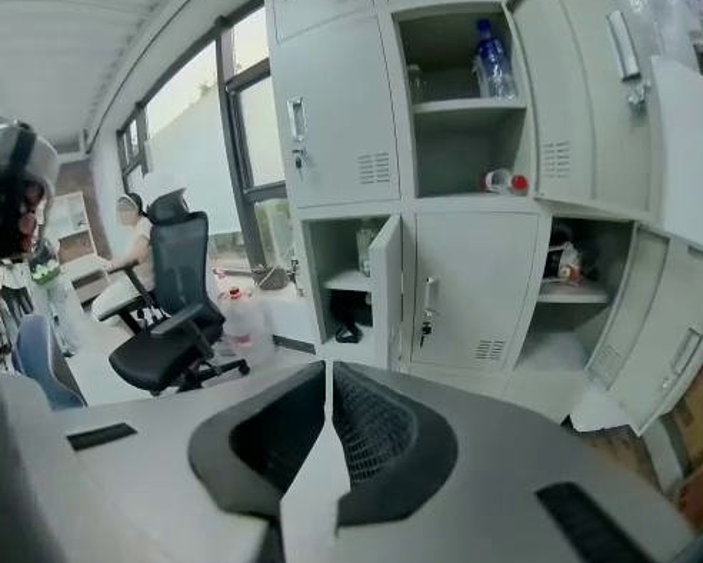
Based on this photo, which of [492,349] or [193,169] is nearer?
[492,349]

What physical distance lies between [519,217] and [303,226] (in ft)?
1.678

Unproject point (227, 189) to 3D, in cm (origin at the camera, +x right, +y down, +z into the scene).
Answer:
(-101.4, -75.1, 151.2)

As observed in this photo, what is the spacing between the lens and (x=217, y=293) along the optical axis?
4.134 feet

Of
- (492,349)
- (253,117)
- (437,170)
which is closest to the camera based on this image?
(492,349)

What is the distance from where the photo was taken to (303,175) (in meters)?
0.491

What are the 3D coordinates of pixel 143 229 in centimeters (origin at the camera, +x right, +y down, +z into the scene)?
(-157.9, -36.8, 119.4)

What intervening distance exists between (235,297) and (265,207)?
73.6cm

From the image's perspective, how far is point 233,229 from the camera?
166.8cm

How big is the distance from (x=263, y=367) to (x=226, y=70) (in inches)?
86.03

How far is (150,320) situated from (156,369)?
4.326ft

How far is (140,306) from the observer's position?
129.8 centimetres

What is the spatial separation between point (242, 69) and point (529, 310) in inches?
84.00

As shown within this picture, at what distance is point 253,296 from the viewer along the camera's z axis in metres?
1.294

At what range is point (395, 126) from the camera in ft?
1.248

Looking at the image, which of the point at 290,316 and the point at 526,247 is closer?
the point at 526,247

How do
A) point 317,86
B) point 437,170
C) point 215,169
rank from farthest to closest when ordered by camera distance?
point 215,169 > point 437,170 > point 317,86

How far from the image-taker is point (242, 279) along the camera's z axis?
168.4 centimetres

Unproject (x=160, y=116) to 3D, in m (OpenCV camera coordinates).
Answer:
(-2.083, -1.792, 1.446)

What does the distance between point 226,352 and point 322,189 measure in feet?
4.548

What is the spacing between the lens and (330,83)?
371 millimetres

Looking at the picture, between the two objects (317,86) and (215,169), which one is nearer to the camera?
(317,86)

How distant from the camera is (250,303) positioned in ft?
4.152
